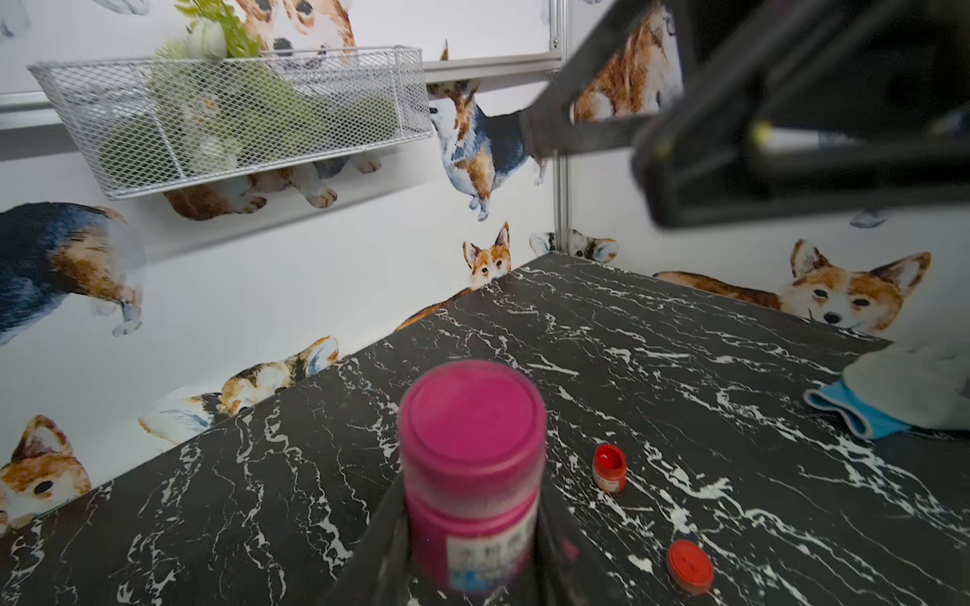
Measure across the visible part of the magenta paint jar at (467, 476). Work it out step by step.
True span ≈ 2.8 cm
Endpoints: (403, 476), (541, 476)
Span in the image = 541 - 403 = 138 px
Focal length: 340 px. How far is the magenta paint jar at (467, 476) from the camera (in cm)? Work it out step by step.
Depth = focal length · true span / span in the image = 340 · 2.8 / 138 = 6.9 cm
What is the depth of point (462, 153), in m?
0.71
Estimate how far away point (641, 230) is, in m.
0.78
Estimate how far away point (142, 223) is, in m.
0.45
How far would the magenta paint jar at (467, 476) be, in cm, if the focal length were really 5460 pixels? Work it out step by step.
Depth = focal length · true span / span in the image = 5460 · 2.8 / 138 = 110.8 cm
